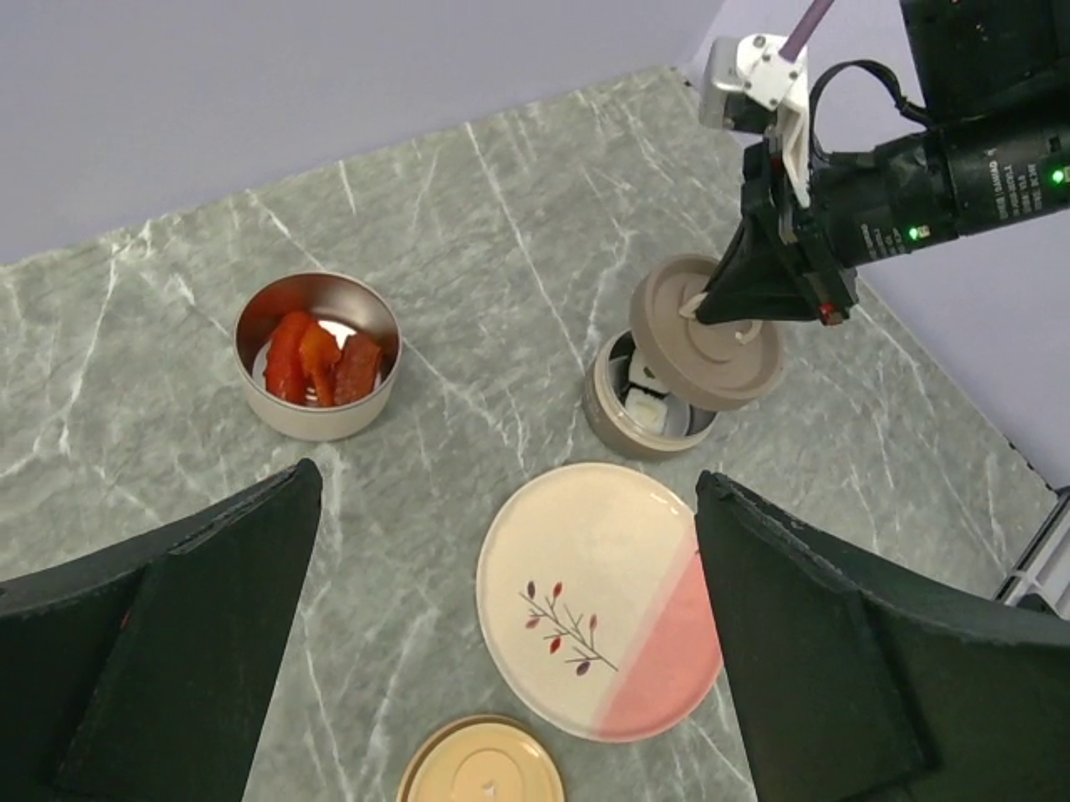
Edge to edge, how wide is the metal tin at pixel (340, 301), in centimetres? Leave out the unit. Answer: 11.4
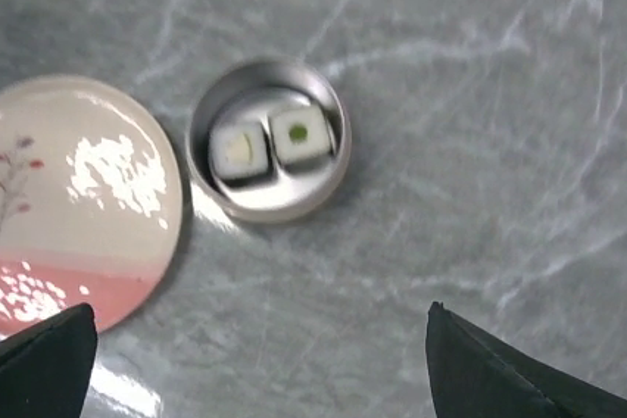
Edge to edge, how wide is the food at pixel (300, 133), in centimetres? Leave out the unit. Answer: 4.0
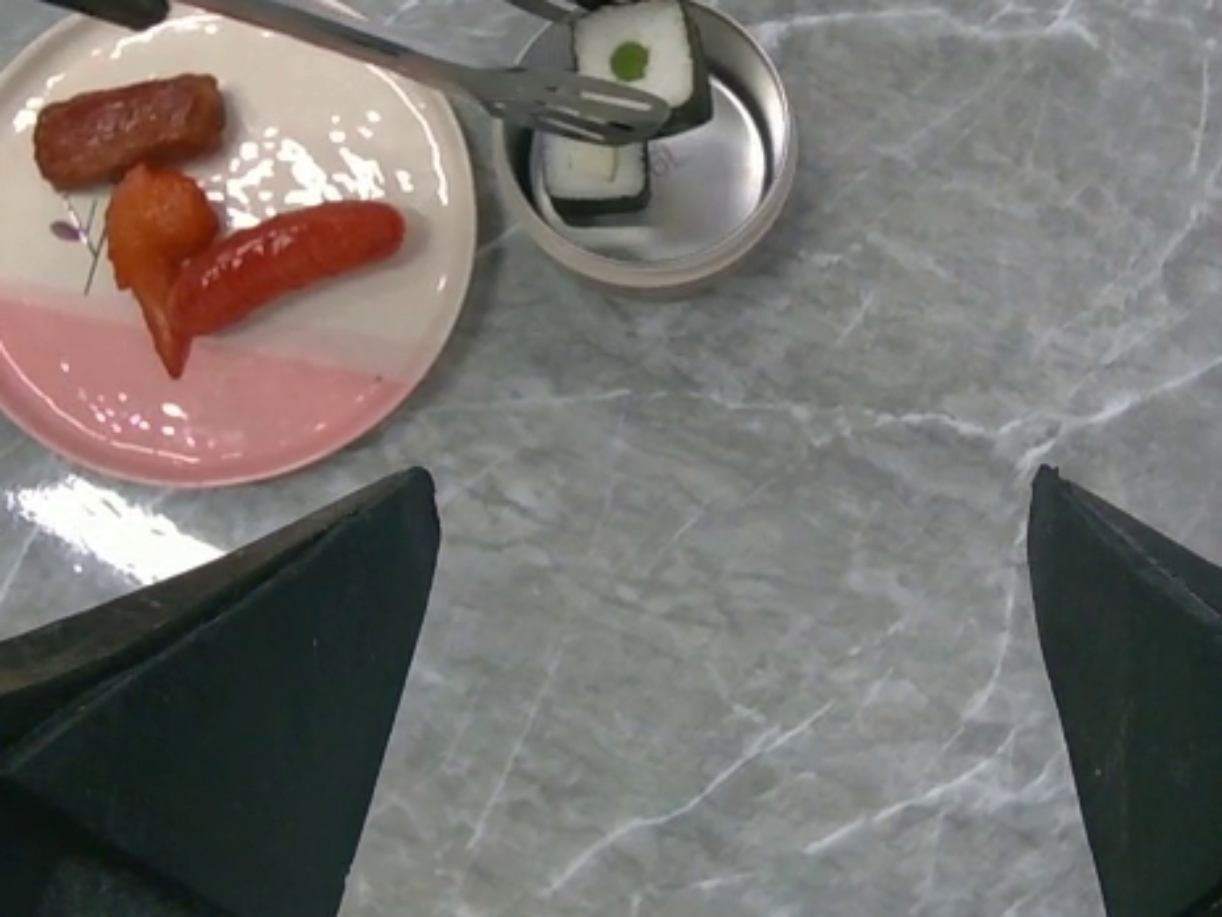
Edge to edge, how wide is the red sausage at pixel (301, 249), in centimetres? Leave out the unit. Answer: 2.6
